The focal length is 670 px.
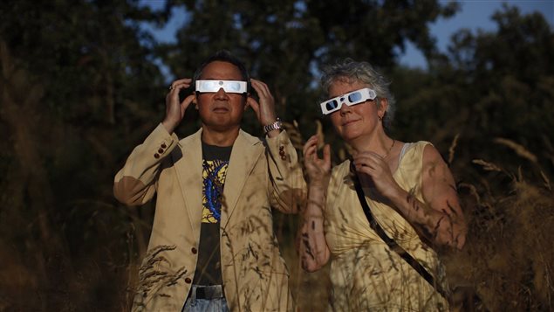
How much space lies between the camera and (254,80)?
3.57 m

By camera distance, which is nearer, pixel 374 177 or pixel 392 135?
pixel 374 177

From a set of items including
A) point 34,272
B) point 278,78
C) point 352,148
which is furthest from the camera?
point 278,78

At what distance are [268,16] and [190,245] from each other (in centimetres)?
849

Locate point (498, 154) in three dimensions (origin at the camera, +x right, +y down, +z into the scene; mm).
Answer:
(5014, -39, 15164)

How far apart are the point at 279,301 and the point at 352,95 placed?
1011 mm

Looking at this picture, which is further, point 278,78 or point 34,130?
point 278,78

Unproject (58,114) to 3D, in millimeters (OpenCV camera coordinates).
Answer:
(-3308, -622, 10164)

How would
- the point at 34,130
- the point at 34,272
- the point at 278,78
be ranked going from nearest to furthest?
the point at 34,272
the point at 34,130
the point at 278,78

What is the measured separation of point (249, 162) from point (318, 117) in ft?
23.6

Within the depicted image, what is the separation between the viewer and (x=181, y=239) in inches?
125

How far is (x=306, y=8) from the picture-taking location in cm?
1177

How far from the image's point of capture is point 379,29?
1201 centimetres

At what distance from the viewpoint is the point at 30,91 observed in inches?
240

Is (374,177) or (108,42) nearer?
(374,177)

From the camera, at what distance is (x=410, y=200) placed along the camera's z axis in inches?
108

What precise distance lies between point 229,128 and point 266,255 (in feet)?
2.34

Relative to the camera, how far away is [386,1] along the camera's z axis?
12602 millimetres

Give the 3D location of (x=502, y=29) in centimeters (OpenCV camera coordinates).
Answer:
(895, -501, 2653)

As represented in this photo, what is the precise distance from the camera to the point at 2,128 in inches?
239

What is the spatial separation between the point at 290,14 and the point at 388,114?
8081 millimetres

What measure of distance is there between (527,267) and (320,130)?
1142 mm

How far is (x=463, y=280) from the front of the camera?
290 cm
